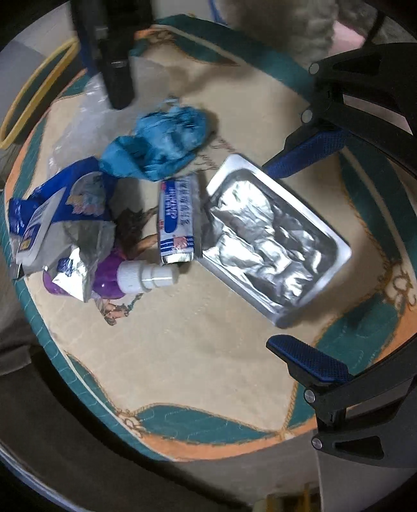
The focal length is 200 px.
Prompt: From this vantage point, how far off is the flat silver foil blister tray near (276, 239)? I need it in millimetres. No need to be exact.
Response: Approximately 109 mm

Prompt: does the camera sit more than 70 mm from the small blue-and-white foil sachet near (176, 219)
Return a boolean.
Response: True

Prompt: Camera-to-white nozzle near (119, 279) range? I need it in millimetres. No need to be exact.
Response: Approximately 115 mm

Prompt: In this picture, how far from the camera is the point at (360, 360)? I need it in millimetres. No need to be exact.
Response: Approximately 105 mm

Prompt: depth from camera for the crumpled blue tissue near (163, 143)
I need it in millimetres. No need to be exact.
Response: Approximately 99 mm

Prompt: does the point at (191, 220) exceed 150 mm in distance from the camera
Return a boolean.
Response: False

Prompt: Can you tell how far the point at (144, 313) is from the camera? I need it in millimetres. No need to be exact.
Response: Approximately 139 mm

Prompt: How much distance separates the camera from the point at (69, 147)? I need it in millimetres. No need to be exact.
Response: Approximately 141 mm

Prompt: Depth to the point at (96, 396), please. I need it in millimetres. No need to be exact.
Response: Approximately 155 mm

